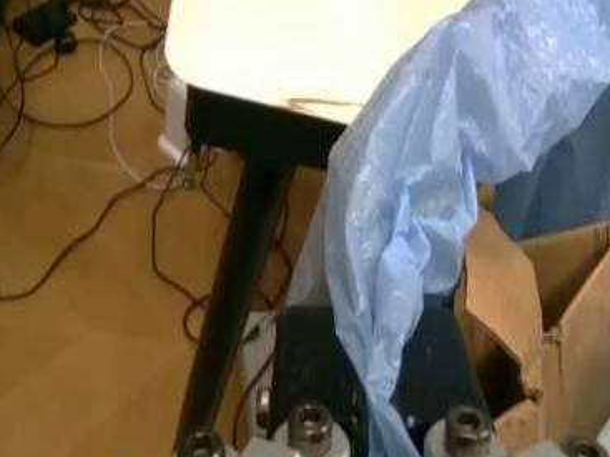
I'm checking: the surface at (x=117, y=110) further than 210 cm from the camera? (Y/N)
N

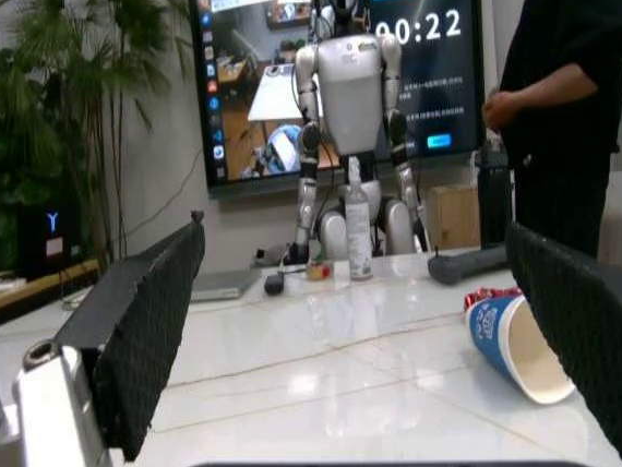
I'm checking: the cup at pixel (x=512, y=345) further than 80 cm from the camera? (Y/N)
N

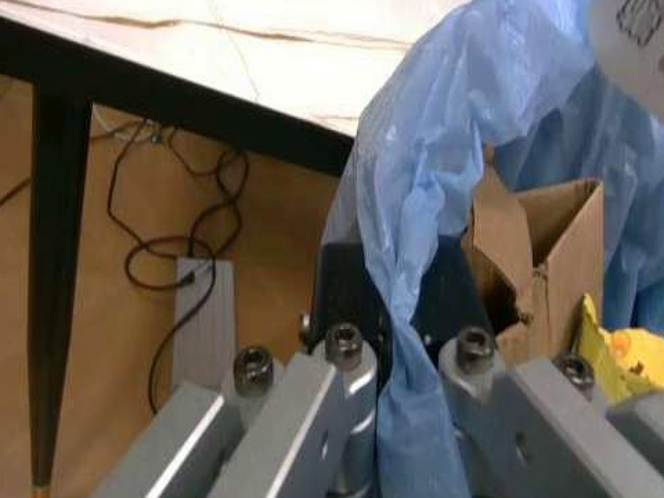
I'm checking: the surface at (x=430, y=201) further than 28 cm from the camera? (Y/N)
N

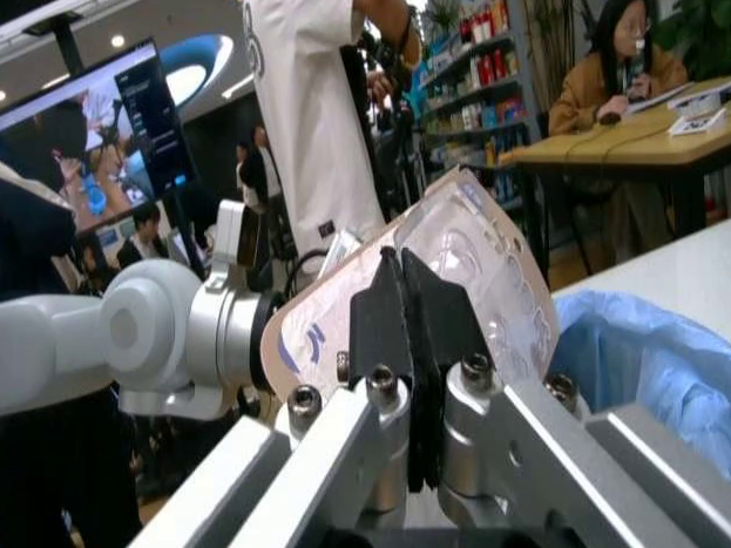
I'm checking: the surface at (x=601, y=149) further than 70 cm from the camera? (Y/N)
Y

